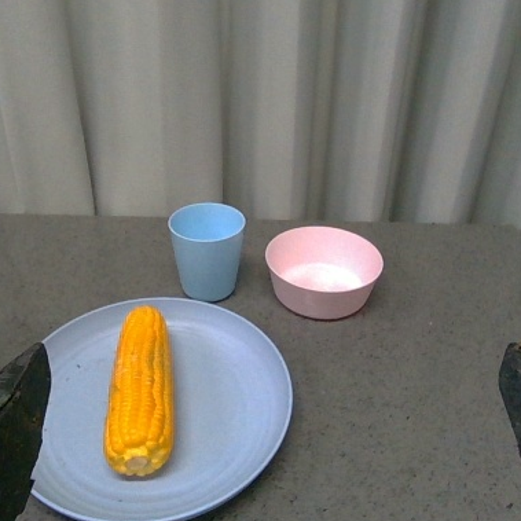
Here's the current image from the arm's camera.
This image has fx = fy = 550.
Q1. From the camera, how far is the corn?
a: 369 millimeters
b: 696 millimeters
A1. a: 369 millimeters

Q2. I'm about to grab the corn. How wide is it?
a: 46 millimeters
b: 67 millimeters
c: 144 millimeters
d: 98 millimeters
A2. a: 46 millimeters

